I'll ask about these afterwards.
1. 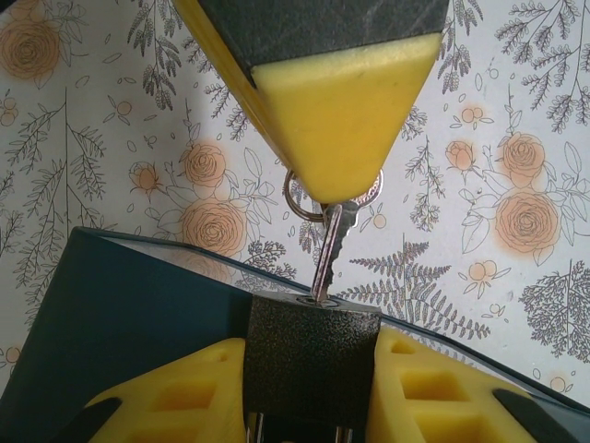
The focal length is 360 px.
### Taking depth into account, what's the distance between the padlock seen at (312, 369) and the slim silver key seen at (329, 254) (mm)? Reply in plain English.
My estimate is 28mm.

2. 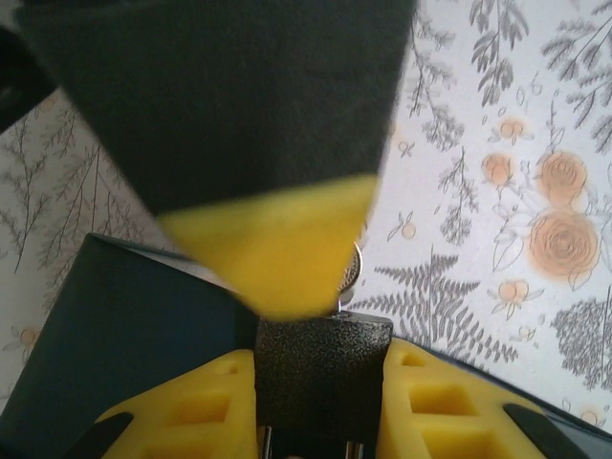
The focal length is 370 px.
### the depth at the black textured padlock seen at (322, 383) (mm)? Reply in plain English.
I'd estimate 84mm.

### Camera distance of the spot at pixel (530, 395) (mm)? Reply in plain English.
Depth: 209mm.

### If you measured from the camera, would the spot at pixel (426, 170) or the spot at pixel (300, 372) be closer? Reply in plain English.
Looks like the spot at pixel (300, 372).

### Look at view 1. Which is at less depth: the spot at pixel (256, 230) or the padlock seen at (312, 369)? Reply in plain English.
The nearer one is the padlock seen at (312, 369).

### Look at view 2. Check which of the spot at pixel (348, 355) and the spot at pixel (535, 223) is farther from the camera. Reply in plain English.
The spot at pixel (535, 223) is more distant.

